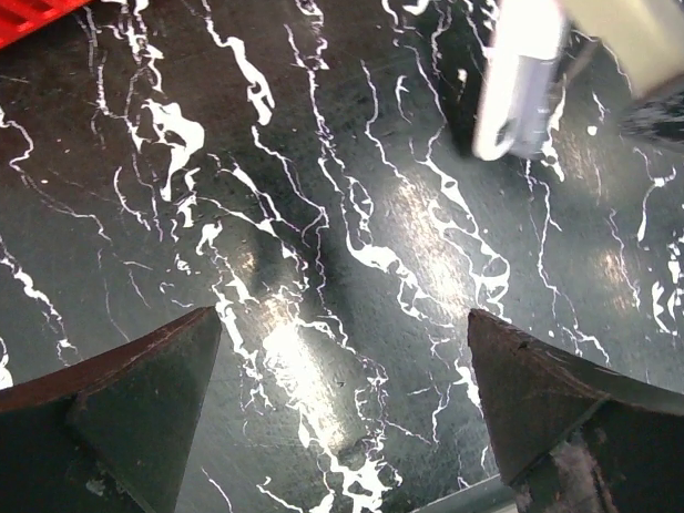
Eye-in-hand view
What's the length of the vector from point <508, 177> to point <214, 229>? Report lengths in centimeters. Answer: Somewhere around 18.5 centimeters.
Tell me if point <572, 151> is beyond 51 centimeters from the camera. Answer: no
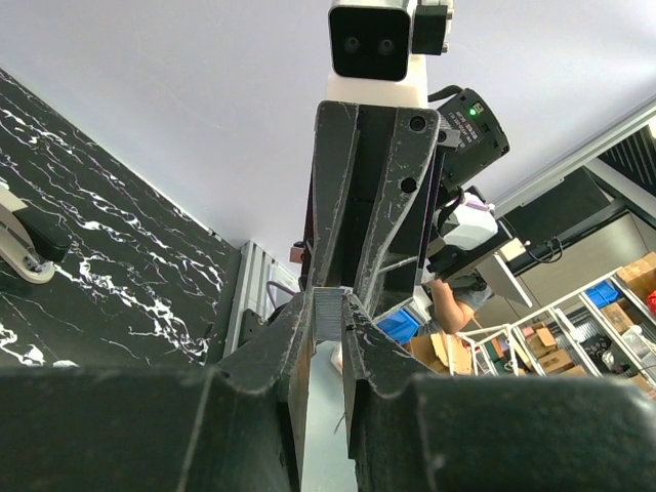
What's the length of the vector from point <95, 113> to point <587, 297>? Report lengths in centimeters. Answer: Somewhere around 404.1 centimeters.
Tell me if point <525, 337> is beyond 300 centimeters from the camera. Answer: yes
